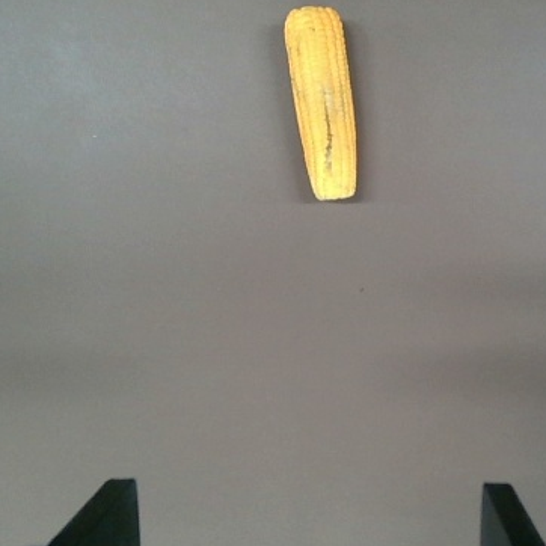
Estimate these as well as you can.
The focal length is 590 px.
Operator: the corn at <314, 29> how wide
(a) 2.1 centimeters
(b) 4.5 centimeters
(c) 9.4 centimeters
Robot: b
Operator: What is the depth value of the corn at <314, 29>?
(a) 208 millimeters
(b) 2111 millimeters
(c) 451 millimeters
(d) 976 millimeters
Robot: c
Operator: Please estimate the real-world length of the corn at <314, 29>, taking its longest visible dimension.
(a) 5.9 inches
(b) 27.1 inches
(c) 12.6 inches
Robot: a
